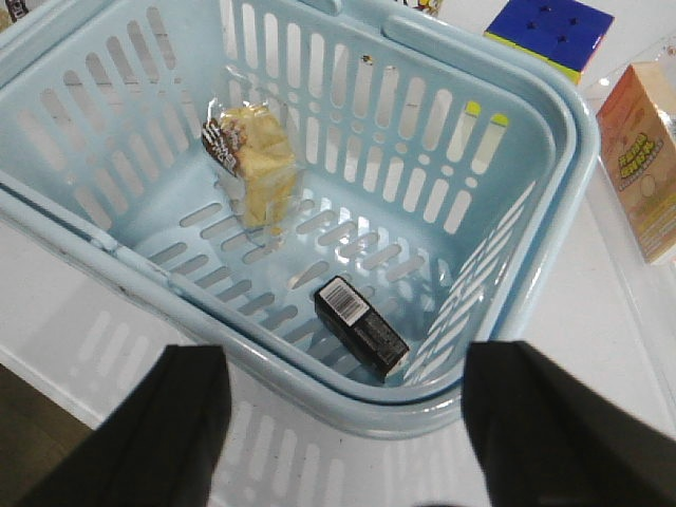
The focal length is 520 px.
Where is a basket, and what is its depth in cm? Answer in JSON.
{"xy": [449, 147], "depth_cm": 36.0}
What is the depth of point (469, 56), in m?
0.304
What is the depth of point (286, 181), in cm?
40.1
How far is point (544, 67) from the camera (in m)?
0.295
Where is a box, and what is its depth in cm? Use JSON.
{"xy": [637, 115], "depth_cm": 44.3}
